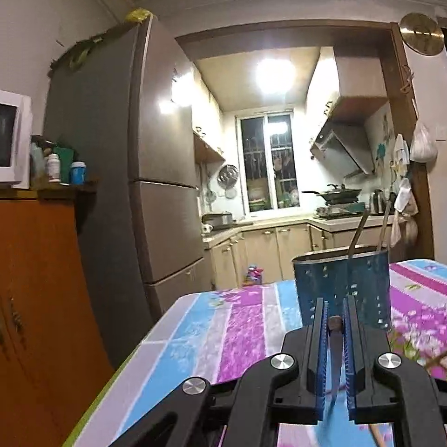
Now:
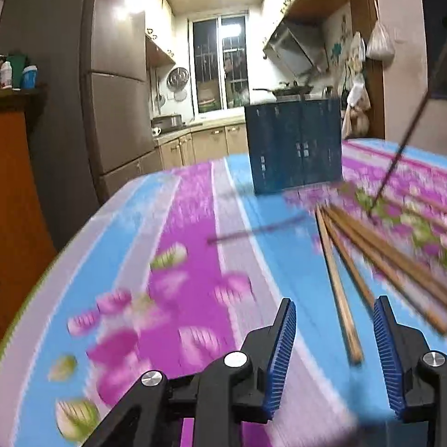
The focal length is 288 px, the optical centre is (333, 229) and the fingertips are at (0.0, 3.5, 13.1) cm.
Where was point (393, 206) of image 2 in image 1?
[438, 366]
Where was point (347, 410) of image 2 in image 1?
out of view
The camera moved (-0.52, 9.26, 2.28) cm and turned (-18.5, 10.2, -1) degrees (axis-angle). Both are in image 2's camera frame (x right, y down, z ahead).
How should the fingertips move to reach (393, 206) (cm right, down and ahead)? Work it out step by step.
Match in image 1: (438, 366)
Lens distortion: too large to triangulate
Depth ≈ 35.7 cm
Right of the camera ≈ 7.6 cm
Down from the camera ≈ -2.9 cm
From the fingertips = (right, down, depth) - fingertips = (7.6, -2.9, 35.7) - (0.0, 3.5, 13.1) = (7.6, -6.4, 22.6) cm
Would the fingertips close on that exact spot? no
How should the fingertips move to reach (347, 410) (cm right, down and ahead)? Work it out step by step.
Match in image 1: out of view, so can't triangulate
Depth ≈ 12.1 cm
Right of the camera ≈ 0.7 cm
Down from the camera ≈ 8.9 cm
From the fingertips = (right, down, depth) - fingertips = (0.7, 8.9, 12.1) - (0.0, 3.5, 13.1) = (0.7, 5.4, -1.0) cm
Would the fingertips close on that exact spot? no
